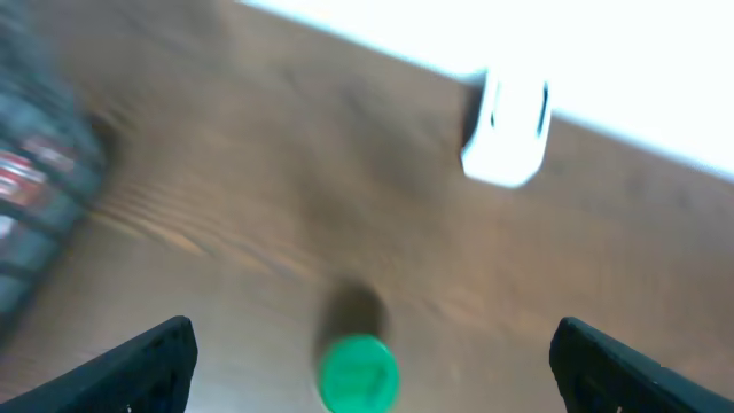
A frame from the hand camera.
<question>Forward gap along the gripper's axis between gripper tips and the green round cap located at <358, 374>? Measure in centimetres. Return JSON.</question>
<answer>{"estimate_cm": 14.1}</answer>
